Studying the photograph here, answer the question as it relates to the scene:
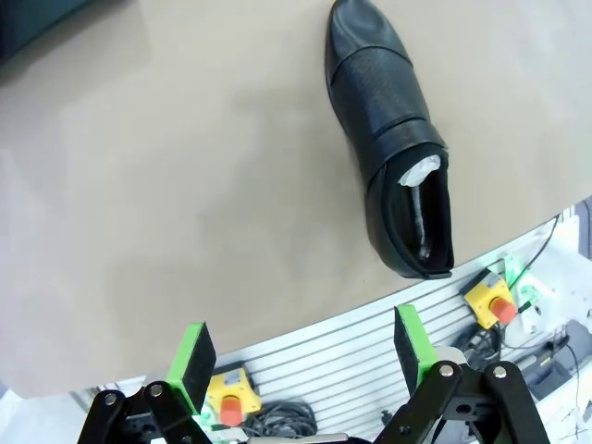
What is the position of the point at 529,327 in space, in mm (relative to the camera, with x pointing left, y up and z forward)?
(-510, -221, 595)

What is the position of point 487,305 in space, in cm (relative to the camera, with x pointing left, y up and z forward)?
(-33.2, -13.7, 51.5)

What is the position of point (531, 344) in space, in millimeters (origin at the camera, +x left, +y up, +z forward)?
(-559, -281, 635)

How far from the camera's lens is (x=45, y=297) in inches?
12.89

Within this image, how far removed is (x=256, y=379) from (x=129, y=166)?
437 millimetres

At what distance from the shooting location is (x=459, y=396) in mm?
84

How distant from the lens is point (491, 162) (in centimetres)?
35.5

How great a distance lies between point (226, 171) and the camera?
1.048ft

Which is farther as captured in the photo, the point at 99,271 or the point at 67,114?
the point at 99,271

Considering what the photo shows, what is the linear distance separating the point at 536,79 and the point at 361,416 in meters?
0.692

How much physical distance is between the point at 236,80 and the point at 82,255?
25.1 cm

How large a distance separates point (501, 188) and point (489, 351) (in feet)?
1.368

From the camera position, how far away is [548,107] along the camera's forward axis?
1.128 feet

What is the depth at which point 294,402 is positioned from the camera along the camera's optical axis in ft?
1.946

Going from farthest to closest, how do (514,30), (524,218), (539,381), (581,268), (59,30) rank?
(539,381) → (581,268) → (524,218) → (514,30) → (59,30)

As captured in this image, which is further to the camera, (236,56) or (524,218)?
(524,218)

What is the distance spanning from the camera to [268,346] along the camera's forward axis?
0.546 metres

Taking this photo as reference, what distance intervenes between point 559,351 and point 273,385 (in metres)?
0.746

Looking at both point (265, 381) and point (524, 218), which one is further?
point (265, 381)

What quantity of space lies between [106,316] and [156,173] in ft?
0.611

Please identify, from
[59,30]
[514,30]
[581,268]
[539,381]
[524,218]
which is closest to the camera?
[59,30]

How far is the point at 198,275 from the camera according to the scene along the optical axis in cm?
34.6

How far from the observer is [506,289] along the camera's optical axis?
513mm
